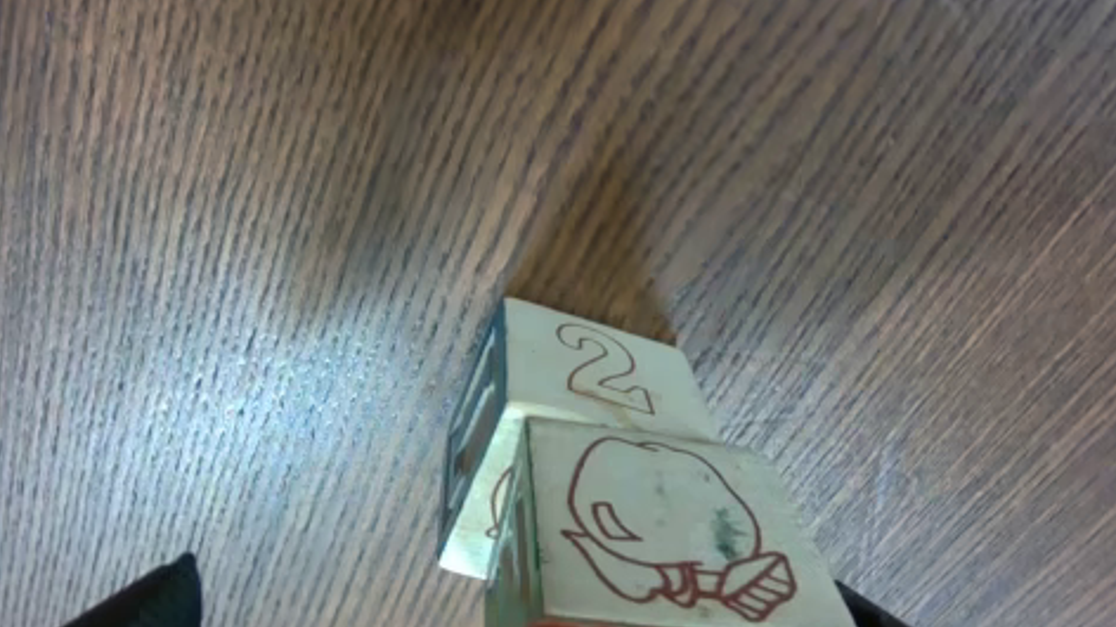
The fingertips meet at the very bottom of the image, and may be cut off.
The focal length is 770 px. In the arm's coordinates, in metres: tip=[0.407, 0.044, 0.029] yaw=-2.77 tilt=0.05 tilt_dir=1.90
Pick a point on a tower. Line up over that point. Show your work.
Tower: pixel (653, 516)
Where the gripper would land: (490, 560)
Gap right in the image ≈ 0.017 m
Gap up in the image ≈ 0.020 m
Image right, in the arm's axes = (cos(yaw), sin(yaw)) = (cos(-2.77), sin(-2.77)) = (-0.932, -0.363)
Image up, in the arm's axes = (-sin(yaw), cos(yaw)) = (0.363, -0.932)
Move = gap right · image right + gap up · image up = 0.017 · (-0.932, -0.363) + 0.020 · (0.363, -0.932) = (-0.009, -0.025) m
Target = tip + move = (0.407, 0.044) + (-0.009, -0.025) = (0.398, 0.019) m
Distance to move = √((-0.009)² + (-0.025)²) = 0.027 m
Lined up before the move (within 0.02 m)? 0.027 ≥ 0.02, so no
